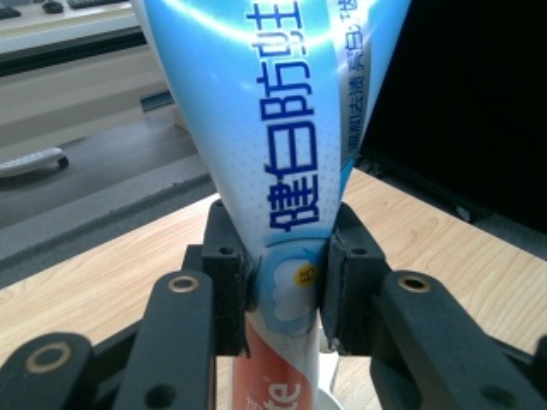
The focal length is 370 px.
Input: Which one's nearer, the tube at pixel [279, 171] or the surface at [135, 105]?
[A] the surface at [135, 105]
[B] the tube at pixel [279, 171]
Output: [B] the tube at pixel [279, 171]
Input: Which one's nearer, the surface at [494, 299] or the surface at [185, 149]?
[A] the surface at [494, 299]
[B] the surface at [185, 149]
Output: [A] the surface at [494, 299]
Input: Which one's nearer, the surface at [414, 199] or the surface at [195, 21]?
[A] the surface at [195, 21]
[B] the surface at [414, 199]
Output: [A] the surface at [195, 21]
Input: How far does the camera sit from the surface at [216, 99]?
[A] 104 millimetres
[B] 221 millimetres
[C] 72 millimetres
[D] 152 millimetres
Output: [C] 72 millimetres
Input: What's the camera's distance to the surface at [255, 103]?
[A] 36 millimetres
[B] 9 millimetres
[C] 72 millimetres
[D] 18 millimetres
Output: [C] 72 millimetres
